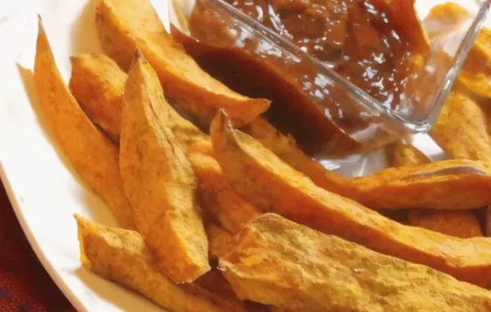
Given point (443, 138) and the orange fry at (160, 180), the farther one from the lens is point (443, 138).
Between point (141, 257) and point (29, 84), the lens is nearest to point (141, 257).
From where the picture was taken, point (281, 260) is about 29 cm away.
